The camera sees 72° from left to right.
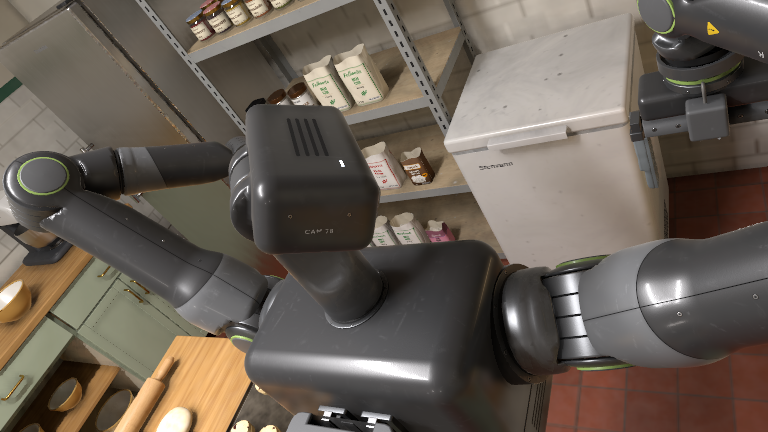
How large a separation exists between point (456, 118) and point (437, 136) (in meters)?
0.59

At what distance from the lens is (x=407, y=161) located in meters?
2.12

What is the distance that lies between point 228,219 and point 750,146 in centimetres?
219.7

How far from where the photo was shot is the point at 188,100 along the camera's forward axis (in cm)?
213.0

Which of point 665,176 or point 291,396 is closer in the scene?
point 291,396

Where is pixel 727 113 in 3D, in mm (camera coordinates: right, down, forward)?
(303, -90, 470)

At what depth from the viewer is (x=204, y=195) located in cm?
237.5

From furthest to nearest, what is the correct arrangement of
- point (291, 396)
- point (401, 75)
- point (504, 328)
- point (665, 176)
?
1. point (665, 176)
2. point (401, 75)
3. point (291, 396)
4. point (504, 328)

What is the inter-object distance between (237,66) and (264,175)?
213.1cm

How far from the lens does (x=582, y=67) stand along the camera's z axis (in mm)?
1664

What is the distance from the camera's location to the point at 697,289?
398 mm

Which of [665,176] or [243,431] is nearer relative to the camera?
[243,431]

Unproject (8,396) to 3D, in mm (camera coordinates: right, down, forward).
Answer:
(-1474, 708, 2089)

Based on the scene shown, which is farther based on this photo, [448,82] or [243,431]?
[448,82]

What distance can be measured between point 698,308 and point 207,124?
6.855ft

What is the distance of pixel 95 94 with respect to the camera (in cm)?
207.1

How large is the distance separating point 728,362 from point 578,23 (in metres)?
1.24

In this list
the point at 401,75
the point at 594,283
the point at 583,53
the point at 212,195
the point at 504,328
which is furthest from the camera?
the point at 212,195

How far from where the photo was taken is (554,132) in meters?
1.54

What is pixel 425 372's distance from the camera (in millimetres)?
482

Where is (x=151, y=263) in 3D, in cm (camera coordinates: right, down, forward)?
(-31.6, 6.5, 72.4)

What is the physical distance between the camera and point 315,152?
0.45 metres

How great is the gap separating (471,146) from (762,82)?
126.5cm
